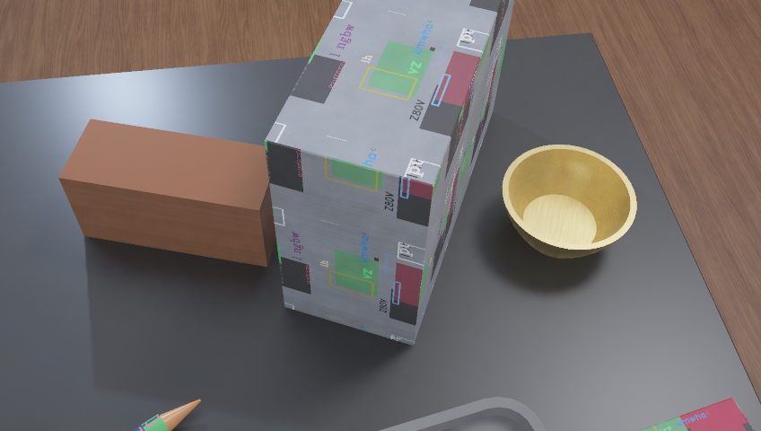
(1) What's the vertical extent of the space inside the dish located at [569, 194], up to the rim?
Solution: Around 3.8 centimetres
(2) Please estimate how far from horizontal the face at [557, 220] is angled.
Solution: Around 0°
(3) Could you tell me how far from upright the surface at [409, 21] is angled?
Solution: Around 90°
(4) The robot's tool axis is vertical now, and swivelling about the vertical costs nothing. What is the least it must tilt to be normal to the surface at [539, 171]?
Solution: Around 64°
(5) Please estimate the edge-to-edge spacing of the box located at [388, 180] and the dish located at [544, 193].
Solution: Around 3.0 centimetres
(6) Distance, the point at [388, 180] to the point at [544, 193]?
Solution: Around 26.4 centimetres
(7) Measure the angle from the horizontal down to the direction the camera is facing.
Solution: Around 53°
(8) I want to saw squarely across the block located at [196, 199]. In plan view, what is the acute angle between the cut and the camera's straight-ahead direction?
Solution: Around 10°
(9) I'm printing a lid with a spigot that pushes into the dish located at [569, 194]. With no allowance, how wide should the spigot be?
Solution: Around 9.7 centimetres
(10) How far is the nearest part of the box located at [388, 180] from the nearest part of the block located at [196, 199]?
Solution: Around 2.7 centimetres
